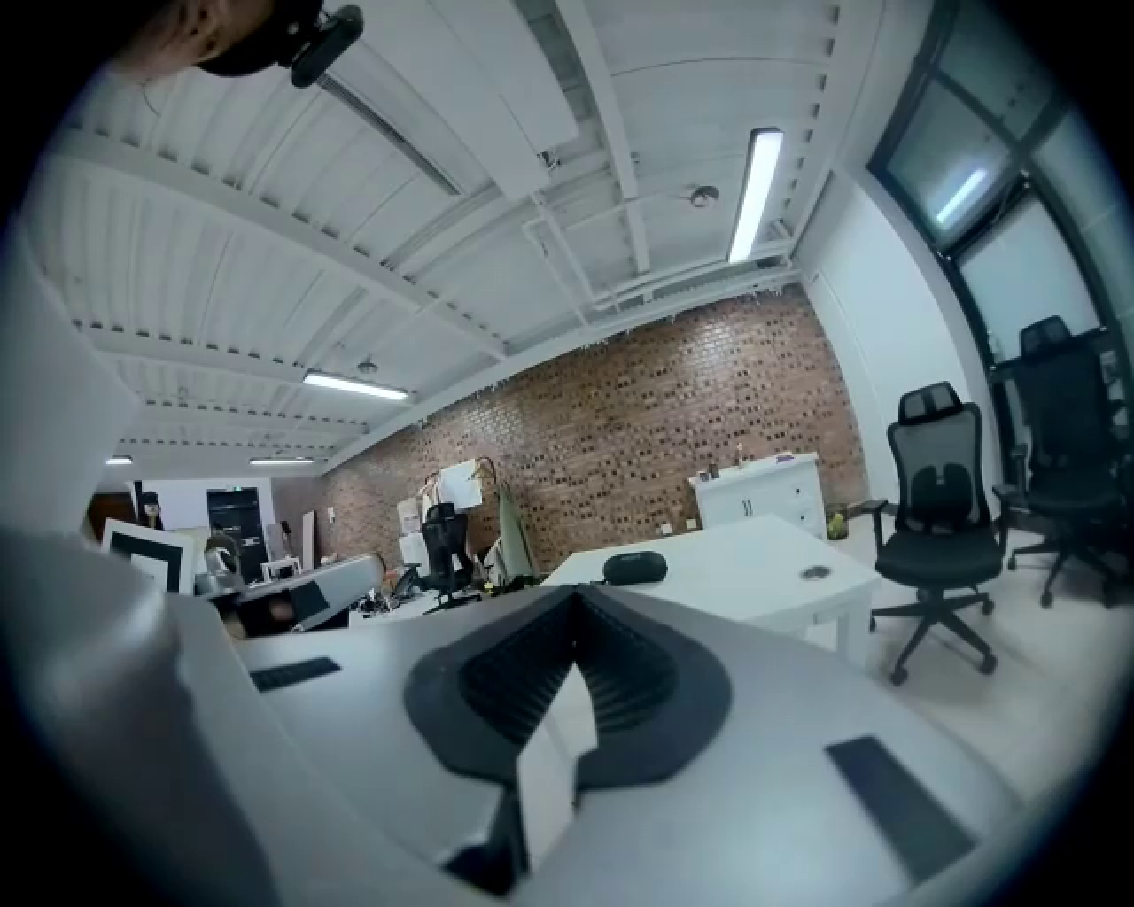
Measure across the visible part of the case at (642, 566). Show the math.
True span ≈ 16.2 cm
Endpoints: (602, 571), (666, 564)
Apparent span = sqrt((666 - 602)^2 + (571 - 564)^2) = 64 px
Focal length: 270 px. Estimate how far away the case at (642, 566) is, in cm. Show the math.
Depth = focal length * true span / apparent span = 270 * 16.2 / 64 = 68.3 cm
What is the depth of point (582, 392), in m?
2.80
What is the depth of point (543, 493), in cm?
292.6
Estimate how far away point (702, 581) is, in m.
0.56
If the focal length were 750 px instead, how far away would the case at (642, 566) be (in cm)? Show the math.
Depth = focal length * true span / apparent span = 750 * 16.2 / 64 = 189.8 cm
